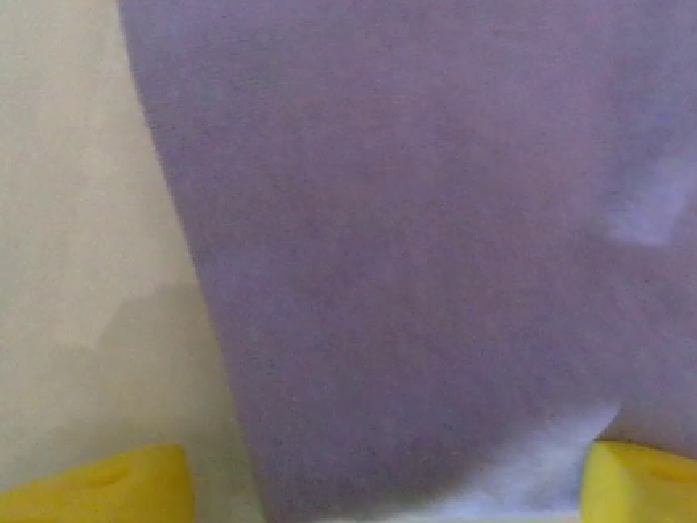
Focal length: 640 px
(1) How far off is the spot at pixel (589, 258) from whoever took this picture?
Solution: Roughly 9.9 cm.
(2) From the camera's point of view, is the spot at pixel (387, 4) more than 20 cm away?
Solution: no
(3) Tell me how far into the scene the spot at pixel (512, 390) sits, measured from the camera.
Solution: About 10.3 cm from the camera.
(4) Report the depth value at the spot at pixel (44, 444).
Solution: 10.3 cm.
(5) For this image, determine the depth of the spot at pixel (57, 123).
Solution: I'd say 9.4 cm.
